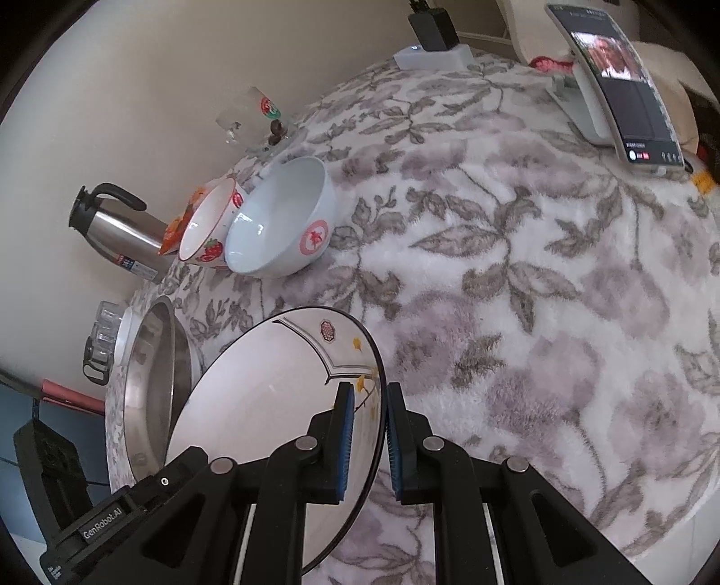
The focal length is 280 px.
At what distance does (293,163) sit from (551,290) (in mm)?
225

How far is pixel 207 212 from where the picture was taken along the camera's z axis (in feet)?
0.999

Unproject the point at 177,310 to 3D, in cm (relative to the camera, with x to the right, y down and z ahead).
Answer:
(-29.3, -1.1, 36.1)

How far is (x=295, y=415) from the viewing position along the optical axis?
0.557ft

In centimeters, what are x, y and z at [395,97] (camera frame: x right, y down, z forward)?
(3.9, -27.6, 26.6)

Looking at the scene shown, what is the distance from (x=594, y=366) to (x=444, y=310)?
9.6 cm

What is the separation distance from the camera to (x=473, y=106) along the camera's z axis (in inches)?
7.94

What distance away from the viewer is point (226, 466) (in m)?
0.064

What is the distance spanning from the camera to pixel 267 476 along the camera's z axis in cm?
6.2

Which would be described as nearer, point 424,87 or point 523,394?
point 523,394

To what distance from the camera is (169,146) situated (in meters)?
0.383

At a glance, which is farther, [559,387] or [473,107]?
[473,107]

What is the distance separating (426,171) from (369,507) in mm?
249

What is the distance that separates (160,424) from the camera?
25.1cm

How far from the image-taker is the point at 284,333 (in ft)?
0.635

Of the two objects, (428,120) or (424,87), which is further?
(424,87)

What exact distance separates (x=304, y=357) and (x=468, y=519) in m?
0.150

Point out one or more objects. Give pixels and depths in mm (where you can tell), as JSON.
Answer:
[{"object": "steel thermos", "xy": [114, 227]}, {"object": "stand", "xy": [583, 114]}, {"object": "strawberry bowl", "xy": [209, 229]}, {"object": "flowered tablecloth", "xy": [517, 279], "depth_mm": 143}, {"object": "plate", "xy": [274, 396], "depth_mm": 184}]
